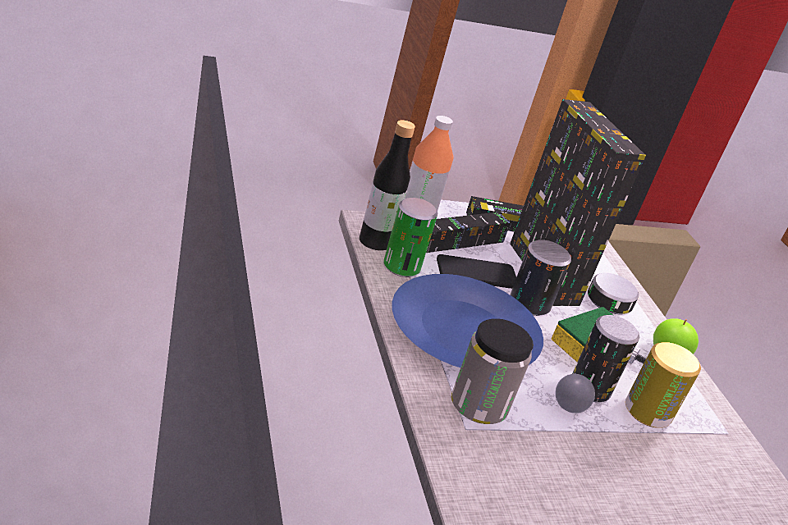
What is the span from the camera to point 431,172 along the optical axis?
1.505 metres

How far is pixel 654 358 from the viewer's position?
48.43 inches

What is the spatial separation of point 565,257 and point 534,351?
179 millimetres

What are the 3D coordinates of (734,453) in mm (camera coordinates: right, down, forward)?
(503, 282, 1267)

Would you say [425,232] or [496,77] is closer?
[425,232]

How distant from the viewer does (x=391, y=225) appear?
4.858 feet

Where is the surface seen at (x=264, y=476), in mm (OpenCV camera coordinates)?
(-104, 172, 691)

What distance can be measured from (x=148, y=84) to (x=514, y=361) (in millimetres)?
3297

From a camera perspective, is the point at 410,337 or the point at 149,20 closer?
the point at 410,337

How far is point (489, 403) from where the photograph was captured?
1.161 m

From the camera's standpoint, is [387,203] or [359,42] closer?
[387,203]

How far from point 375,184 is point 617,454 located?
584mm

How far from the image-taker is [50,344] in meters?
2.444

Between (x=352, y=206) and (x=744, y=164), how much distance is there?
8.709 ft

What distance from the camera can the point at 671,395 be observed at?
1231 millimetres

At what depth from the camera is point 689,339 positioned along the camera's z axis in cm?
138.8

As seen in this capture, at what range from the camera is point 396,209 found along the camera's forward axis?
4.802 feet

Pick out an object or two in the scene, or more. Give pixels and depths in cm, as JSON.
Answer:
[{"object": "box", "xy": [579, 193], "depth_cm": 141.4}]
